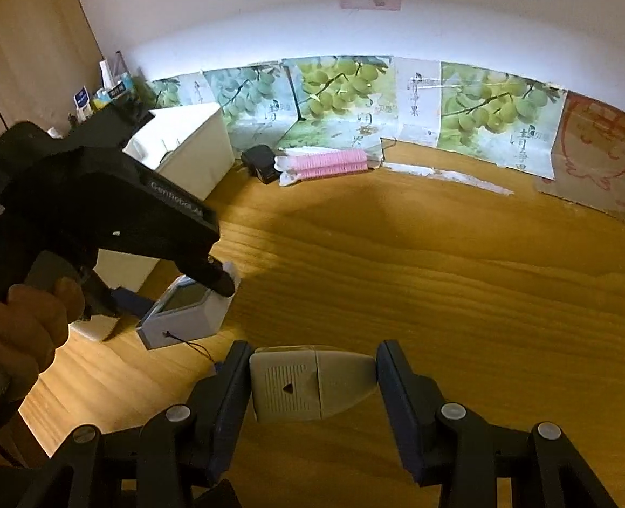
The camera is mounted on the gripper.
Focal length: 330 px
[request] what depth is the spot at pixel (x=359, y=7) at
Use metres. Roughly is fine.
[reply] 0.31 m
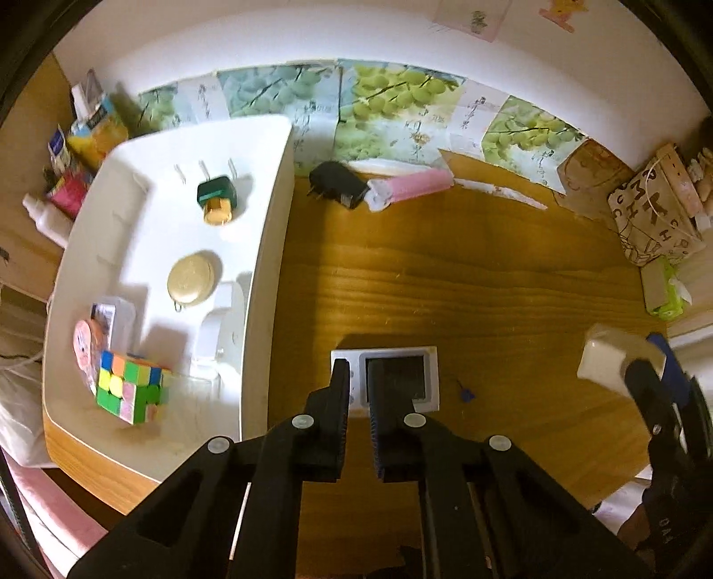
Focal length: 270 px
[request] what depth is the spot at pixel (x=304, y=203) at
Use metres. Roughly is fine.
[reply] 0.28 m
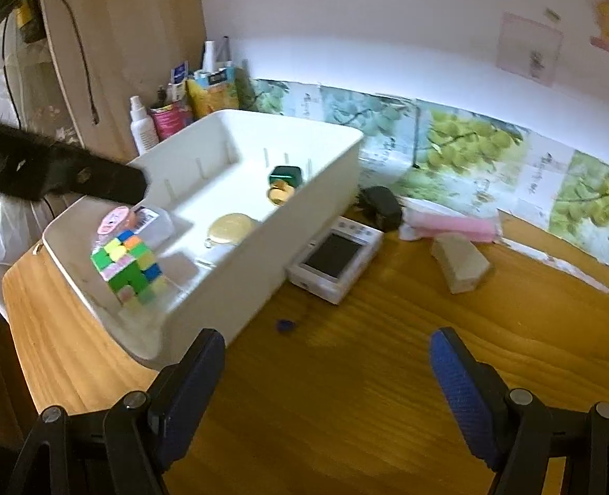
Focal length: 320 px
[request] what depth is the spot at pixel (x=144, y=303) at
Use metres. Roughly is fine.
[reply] 0.30 m
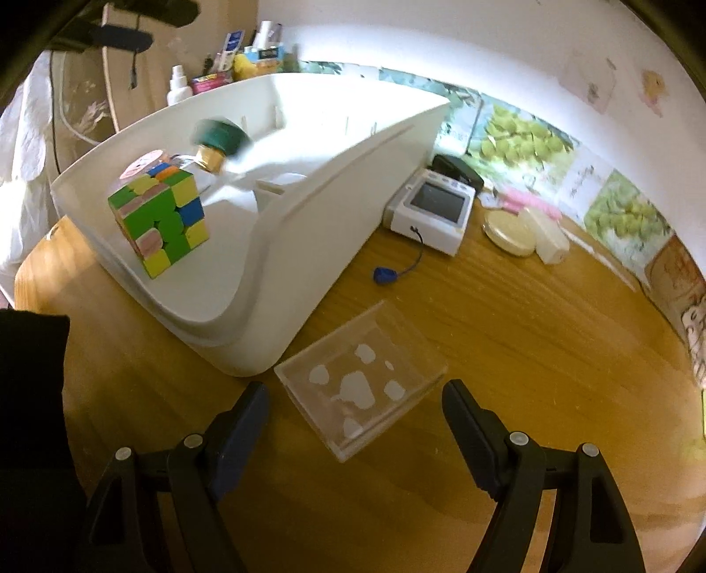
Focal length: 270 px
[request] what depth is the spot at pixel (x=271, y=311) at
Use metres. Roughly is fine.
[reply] 0.09 m
